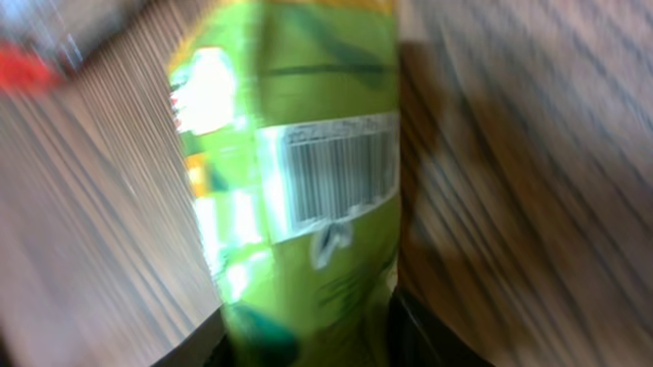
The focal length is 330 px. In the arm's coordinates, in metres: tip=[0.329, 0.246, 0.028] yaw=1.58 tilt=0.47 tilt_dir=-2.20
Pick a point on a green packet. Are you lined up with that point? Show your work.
Green packet: pixel (284, 67)
Going straight down, the gripper lands at: (358, 259)
Error right in the picture ≈ 0.004 m
Error up in the picture ≈ 0.060 m
Picture right, in the arm's axes = (cos(yaw), sin(yaw)) = (cos(1.58), sin(1.58)) = (-0.009, 1.000)
Picture up, in the arm's axes = (-sin(yaw), cos(yaw)) = (-1.000, -0.009)
Move = error right * picture right + error up * picture up = 0.004 * (-0.009, 1.000) + 0.060 * (-1.000, -0.009) = (-0.060, 0.003) m
Goal = tip + move = (0.329, 0.246) + (-0.060, 0.003) = (0.269, 0.249) m
Distance to move = sqrt((-0.060)^2 + 0.003^2) = 0.060 m
Lined up (within 0.02 m)? 0.060 >= 0.02, so no
